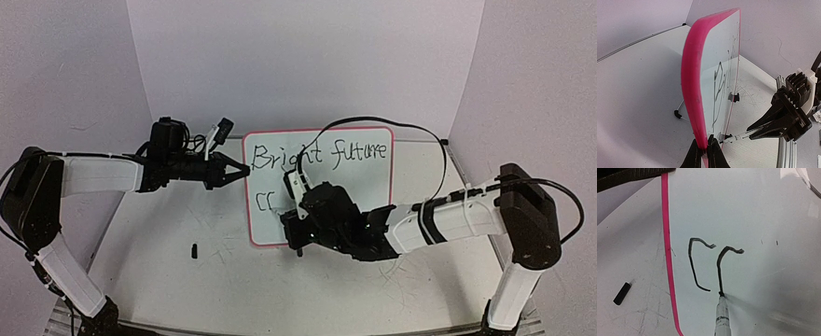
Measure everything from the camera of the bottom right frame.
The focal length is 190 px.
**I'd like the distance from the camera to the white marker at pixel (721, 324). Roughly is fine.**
10cm

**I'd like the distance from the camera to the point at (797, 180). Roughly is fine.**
8cm

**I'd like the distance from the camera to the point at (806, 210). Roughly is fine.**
8cm

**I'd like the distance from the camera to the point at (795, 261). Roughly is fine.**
10cm

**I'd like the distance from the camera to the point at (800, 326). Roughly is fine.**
11cm

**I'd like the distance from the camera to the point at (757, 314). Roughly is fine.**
12cm

